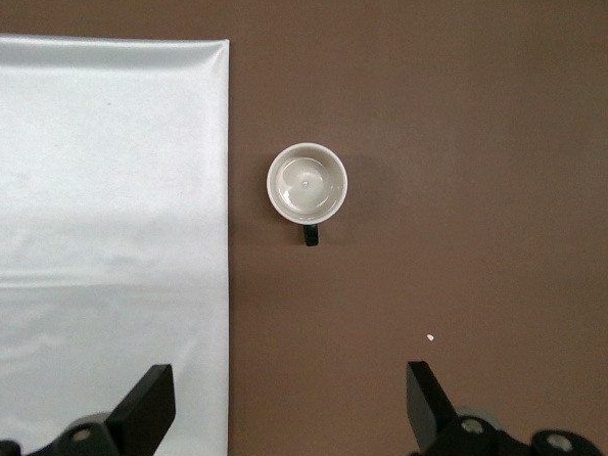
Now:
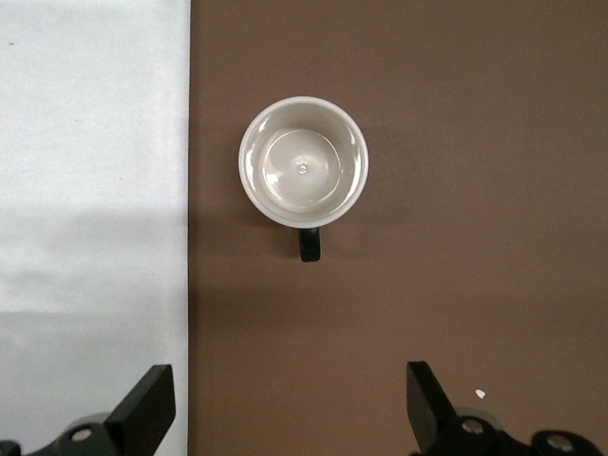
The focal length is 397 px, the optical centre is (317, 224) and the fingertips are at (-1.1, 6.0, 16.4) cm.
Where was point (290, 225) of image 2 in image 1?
[298, 222]
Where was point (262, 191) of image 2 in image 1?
[279, 201]
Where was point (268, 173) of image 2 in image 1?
[282, 188]
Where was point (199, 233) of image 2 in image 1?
[235, 229]
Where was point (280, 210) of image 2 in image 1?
[291, 212]
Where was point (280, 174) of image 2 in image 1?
[290, 188]
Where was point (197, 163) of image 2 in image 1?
[234, 182]
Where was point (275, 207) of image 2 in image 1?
[288, 210]
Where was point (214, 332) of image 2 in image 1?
[246, 299]
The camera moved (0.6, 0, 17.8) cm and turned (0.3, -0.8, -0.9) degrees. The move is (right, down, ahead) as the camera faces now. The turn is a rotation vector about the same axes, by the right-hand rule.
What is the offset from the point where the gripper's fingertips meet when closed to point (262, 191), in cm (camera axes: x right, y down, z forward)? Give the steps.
In image 1: (279, 201)
Lens distortion: small
Without the rotation = (279, 201) rotated by (-0.3, 0.8, 0.9) degrees = (285, 203)
Parallax in x = 285 - 262 = 23 px
Pixels from centre = 285 - 317 = -32 px
Depth = (focal length · move right - pixels from centre · move ahead) / parallax = (397 · 0.6 - (-32) · 17.8) / 23 = (238.2 - (-569.6)) / 23 = 807.8 / 23 = 35.1 cm
Right of the camera = (x - centre x) · depth / focal length = (262 - 317) · 35.1 / 397 = -4.9 cm
Down from the camera = (y - centre y) · depth / focal length = (191 - 224) · 35.1 / 397 = -2.9 cm
From the fingertips = (right, down, depth) - fingertips = (-4.9, -2.9, 35.1) - (-1.1, 6.0, 16.4) = (-3.8, -8.9, 18.7) cm
Between the fingers? no
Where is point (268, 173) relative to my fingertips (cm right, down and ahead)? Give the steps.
In image 1: (282, 188)
Lens distortion: small
Without the rotation = (282, 188) rotated by (-0.3, 0.8, 0.9) degrees = (288, 190)
Parallax in x = 288 - 268 = 20 px
Pixels from centre = 288 - 317 = -29 px
Depth = (focal length · move right - pixels from centre · move ahead) / parallax = (397 · 0.6 - (-29) · 17.8) / 20 = (238.2 - (-516.2)) / 20 = 754.4 / 20 = 37.7 cm
Right of the camera = (x - centre x) · depth / focal length = (268 - 317) · 37.7 / 397 = -4.7 cm
Down from the camera = (y - centre y) · depth / focal length = (173 - 224) · 37.7 / 397 = -4.8 cm
From the fingertips = (right, down, depth) - fingertips = (-4.7, -4.8, 37.7) - (-1.1, 6.0, 16.4) = (-3.6, -10.8, 21.3) cm
Between the fingers? no
